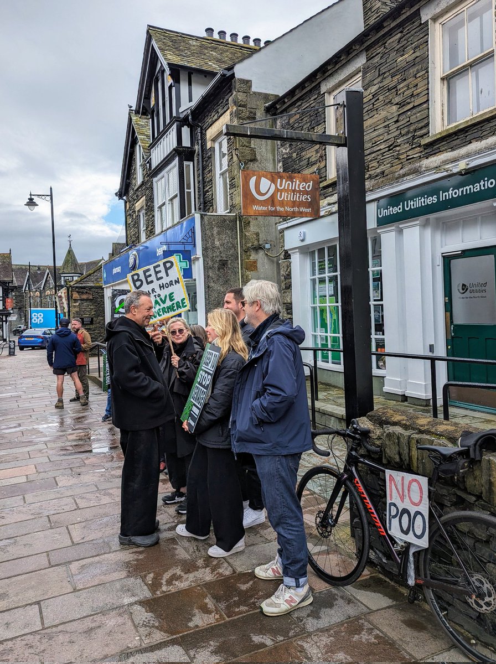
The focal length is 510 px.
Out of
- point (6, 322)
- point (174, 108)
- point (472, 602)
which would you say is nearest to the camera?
point (472, 602)

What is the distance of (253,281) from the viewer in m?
3.42

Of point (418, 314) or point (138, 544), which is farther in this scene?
point (418, 314)

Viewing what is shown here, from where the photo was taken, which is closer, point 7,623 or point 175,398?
point 7,623

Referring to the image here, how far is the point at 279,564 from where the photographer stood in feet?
11.2

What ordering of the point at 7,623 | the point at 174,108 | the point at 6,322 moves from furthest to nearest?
1. the point at 6,322
2. the point at 174,108
3. the point at 7,623

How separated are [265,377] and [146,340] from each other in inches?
60.7

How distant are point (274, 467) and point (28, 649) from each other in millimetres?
1656

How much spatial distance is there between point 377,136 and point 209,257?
4972 mm

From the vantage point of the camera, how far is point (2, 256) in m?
69.8

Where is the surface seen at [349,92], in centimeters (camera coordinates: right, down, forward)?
(77, -183, 389)

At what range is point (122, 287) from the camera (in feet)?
64.7

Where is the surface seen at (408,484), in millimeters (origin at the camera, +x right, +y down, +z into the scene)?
(923, 882, 2941)

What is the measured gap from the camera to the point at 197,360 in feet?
14.8

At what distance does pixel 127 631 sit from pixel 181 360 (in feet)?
7.52

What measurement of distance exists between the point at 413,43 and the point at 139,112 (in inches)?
563

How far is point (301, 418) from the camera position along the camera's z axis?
3.11m

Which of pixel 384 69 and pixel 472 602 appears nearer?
pixel 472 602

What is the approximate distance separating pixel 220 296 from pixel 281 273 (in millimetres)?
1691

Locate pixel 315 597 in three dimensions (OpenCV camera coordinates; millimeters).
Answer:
(425, 1663, 3199)

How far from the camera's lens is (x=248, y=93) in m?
11.7

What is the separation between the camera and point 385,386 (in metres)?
8.19

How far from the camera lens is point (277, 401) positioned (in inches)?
114
